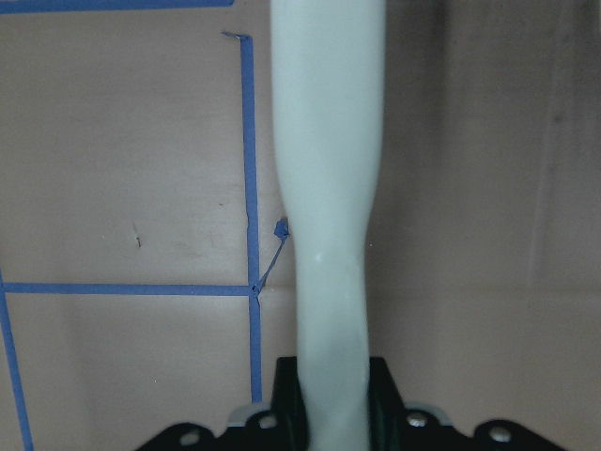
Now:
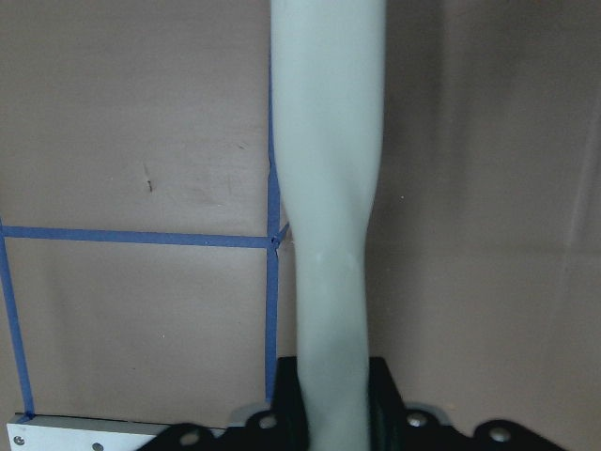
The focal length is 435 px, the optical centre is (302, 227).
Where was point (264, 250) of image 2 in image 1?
[246, 297]
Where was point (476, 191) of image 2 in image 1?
[439, 237]
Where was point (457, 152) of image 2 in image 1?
[419, 203]
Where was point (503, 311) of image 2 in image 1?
[473, 347]
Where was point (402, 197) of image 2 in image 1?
[371, 245]
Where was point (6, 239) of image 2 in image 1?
[7, 294]
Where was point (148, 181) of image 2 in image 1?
[137, 238]
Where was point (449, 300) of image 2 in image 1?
[421, 338]
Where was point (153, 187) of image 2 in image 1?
[141, 243]
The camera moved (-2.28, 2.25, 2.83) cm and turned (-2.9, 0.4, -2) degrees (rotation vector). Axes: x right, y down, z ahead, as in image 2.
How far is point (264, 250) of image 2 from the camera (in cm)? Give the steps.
Same point in image 1: (246, 297)
Lens distortion: small
Corrected for the turn = (246, 297) rotated by (2.9, -0.4, 2) degrees = (241, 273)
Disparity in x = 241 - 264 = -23 px
Pixels from centre = 241 - 302 = -61 px
Depth = (focal length * move right - pixels from centre * move ahead) / disparity = (435 * (-2.28) - (-61) * 2.83) / (-23) = (-991.8 - (-172.63)) / (-23) = -819.17 / (-23) = 35.6 cm
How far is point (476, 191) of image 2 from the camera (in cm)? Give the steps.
Same point in image 1: (439, 237)
Lens distortion: small
Corrected for the turn = (439, 237) rotated by (2.9, -0.4, 2) degrees = (436, 220)
Disparity in x = 436 - 476 = -40 px
Pixels from centre = 436 - 302 = 134 px
Depth = (focal length * move right - pixels from centre * move ahead) / disparity = (435 * (-2.28) - 134 * 2.83) / (-40) = (-991.8 - 379.22) / (-40) = -1371.02 / (-40) = 34.3 cm
